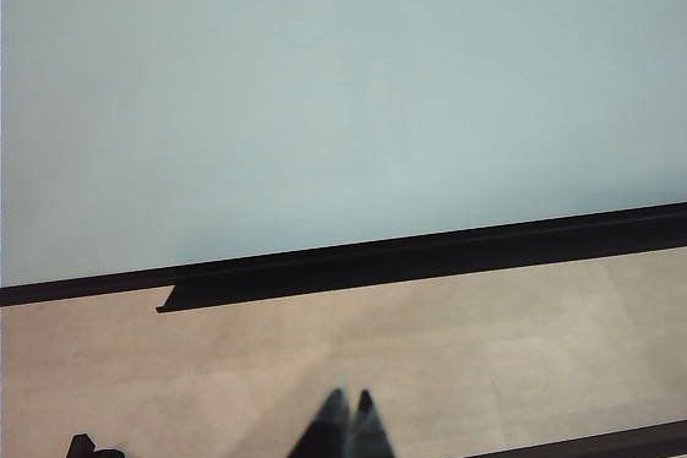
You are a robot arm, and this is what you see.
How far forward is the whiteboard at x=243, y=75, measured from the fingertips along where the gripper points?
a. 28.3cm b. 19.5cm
a. 28.3cm
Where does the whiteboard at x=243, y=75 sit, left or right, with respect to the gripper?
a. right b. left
b. left
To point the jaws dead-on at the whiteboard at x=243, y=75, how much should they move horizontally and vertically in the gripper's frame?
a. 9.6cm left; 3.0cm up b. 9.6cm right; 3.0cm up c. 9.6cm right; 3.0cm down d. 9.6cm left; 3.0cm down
d. 9.6cm left; 3.0cm down
